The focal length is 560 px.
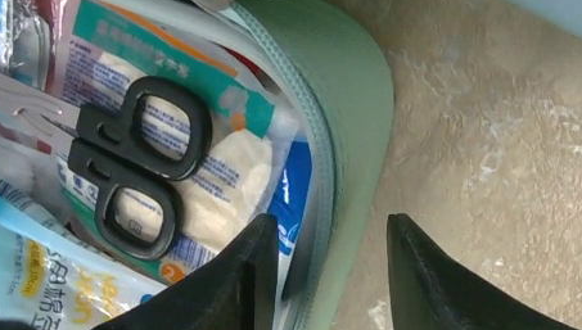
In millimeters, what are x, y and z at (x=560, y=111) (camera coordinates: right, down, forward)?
(90, -18, 179)

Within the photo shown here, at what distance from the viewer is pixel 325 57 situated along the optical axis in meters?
0.134

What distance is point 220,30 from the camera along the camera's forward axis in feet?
0.407

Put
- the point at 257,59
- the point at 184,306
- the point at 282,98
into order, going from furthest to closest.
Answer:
1. the point at 282,98
2. the point at 257,59
3. the point at 184,306

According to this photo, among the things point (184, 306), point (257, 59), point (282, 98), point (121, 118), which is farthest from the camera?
point (121, 118)

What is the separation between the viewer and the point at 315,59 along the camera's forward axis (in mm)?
128

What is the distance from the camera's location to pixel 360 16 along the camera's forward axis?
0.193 metres

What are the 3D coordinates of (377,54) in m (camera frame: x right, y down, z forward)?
(0.029, -0.037, 0.183)

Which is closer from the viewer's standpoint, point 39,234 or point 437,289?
point 437,289

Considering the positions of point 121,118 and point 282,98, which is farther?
point 121,118

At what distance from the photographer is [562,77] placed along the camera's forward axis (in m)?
0.176

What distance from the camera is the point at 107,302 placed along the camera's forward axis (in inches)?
8.39

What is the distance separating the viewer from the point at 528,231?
0.195m

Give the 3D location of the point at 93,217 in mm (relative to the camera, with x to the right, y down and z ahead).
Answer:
(-72, 19, 212)

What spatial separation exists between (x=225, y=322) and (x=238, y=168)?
0.323 feet

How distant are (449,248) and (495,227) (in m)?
0.019

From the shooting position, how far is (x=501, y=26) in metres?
0.178

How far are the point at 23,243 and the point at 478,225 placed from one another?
0.169 metres

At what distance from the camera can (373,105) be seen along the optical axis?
0.165 m

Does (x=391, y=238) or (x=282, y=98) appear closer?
(x=391, y=238)

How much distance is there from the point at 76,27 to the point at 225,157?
0.070 m

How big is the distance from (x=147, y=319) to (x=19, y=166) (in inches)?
6.62

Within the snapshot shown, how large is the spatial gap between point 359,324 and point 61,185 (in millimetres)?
130
